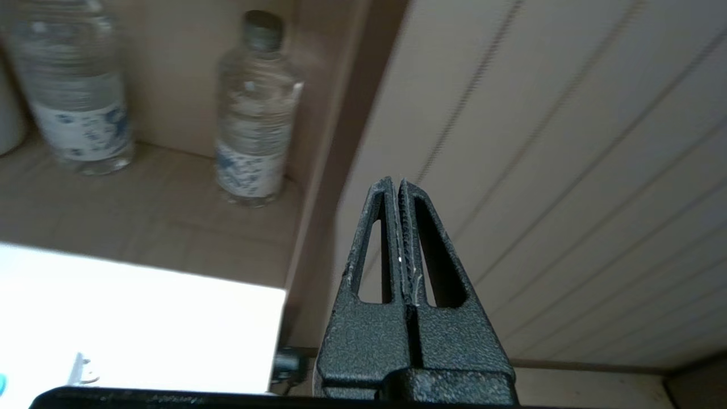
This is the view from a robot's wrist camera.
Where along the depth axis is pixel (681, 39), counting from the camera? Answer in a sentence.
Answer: Pixel (681, 39) has a depth from the camera of 38.0 centimetres.
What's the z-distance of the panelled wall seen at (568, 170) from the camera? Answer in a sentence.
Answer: The panelled wall seen at (568, 170) is at a depth of 51.7 centimetres.
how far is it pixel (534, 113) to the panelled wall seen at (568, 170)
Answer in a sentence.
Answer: Measured point to point, pixel (534, 113) and the panelled wall seen at (568, 170) are 12.6 centimetres apart.
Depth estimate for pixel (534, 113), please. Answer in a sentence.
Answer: From where the picture was taken, pixel (534, 113) is about 44.5 centimetres away.
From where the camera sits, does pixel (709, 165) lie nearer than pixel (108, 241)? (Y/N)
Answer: N
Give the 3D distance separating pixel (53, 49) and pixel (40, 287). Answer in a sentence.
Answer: Between pixel (53, 49) and pixel (40, 287), the distance is 18.7 centimetres.
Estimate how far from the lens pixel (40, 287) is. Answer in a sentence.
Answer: The camera is separated from pixel (40, 287) by 28.9 centimetres.
